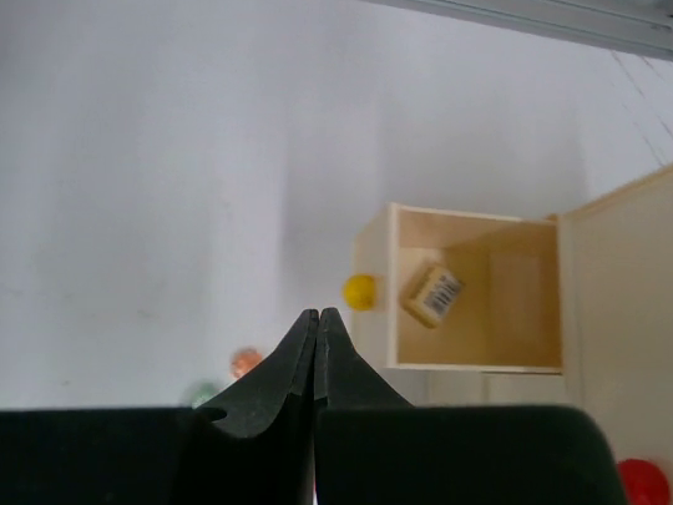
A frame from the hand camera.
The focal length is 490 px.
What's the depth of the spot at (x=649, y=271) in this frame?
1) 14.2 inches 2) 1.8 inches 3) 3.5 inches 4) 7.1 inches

4) 7.1 inches

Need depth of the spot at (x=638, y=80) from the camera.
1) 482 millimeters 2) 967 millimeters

1) 482 millimeters

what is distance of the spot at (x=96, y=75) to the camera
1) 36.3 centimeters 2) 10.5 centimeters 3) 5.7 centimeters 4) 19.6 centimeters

1) 36.3 centimeters

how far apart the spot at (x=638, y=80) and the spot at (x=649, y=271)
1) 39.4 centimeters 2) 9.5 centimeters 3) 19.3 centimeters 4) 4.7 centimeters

1) 39.4 centimeters

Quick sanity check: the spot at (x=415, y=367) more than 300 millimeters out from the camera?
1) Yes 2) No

2) No

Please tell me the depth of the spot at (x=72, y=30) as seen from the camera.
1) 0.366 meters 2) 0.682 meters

1) 0.366 meters

